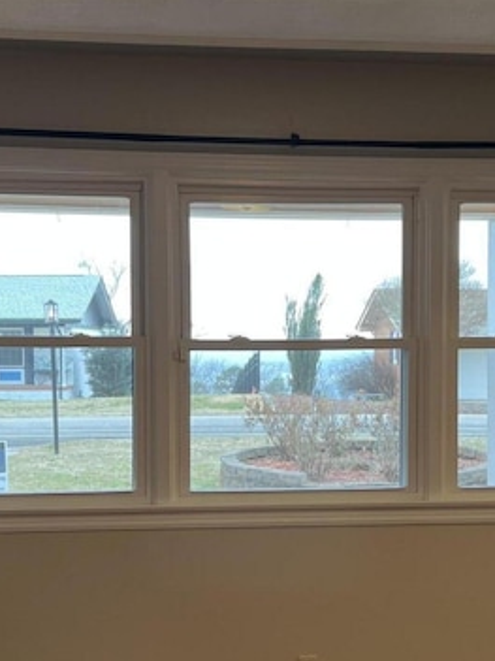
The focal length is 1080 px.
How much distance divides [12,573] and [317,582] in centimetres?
107

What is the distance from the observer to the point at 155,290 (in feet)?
12.4

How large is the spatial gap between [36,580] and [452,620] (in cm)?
150

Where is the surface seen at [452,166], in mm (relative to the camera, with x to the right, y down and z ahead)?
(740, -584, 3911)

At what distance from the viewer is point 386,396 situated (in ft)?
12.9

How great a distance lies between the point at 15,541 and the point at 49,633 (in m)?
0.34

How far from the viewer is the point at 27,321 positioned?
3789 millimetres

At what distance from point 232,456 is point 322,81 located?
1359mm

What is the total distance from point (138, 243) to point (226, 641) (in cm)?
144

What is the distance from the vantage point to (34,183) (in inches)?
149

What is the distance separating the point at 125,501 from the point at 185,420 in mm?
356

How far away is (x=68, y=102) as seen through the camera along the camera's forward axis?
12.3 feet

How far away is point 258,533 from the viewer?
12.4ft

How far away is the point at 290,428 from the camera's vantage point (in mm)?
3889

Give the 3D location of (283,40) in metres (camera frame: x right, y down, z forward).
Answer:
(0.12, -0.95, 3.64)

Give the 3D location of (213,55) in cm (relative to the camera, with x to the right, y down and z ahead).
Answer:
(-11, -94, 380)

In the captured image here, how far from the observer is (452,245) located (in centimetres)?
393

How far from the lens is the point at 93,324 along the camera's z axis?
382 centimetres
